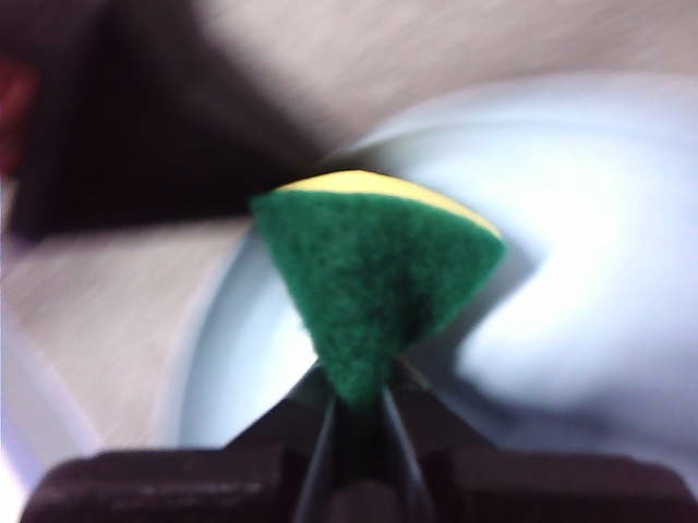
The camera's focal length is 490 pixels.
**Question:** Depth to the folded cloth at [377, 284], please. Answer in a sentence.
**Answer:** The depth of the folded cloth at [377, 284] is 11.6cm.

**Question:** Please tell me the depth of the point at [383, 397] as seen from the camera. Answer in a sentence.
**Answer:** Along the camera's viewing axis, the point at [383, 397] is 10.1cm out.

**Question:** Distance from camera: which is greater, the point at [52, 457] or the point at [460, 265]? Answer in a sentence.
**Answer:** As for the point at [52, 457] and the point at [460, 265], the farther away is the point at [52, 457].

**Question:** Judge whether the point at [448, 335] lies more than 50cm away from the camera.
**Answer:** No.

**Question:** Give the depth of the point at [601, 339] relative to the camera. Answer in a sentence.
**Answer:** The range from the camera to the point at [601, 339] is 21.9cm.

**Question:** How far do you reckon the folded cloth at [377, 284] is from the point at [41, 465]? Answer in a sentence.
**Answer:** The segment joining the folded cloth at [377, 284] and the point at [41, 465] has a length of 27.6cm.

**Question:** Work out how far the point at [589, 24] is from the camera's viewpoint. Answer in a sentence.
**Answer:** The point at [589, 24] appears at a camera distance of 30.8cm.

**Question:** What's the distance between the point at [448, 335] and the point at [601, 339]? Answer in a sentence.
**Answer:** The point at [601, 339] lies at a distance from the point at [448, 335] of about 6.6cm.

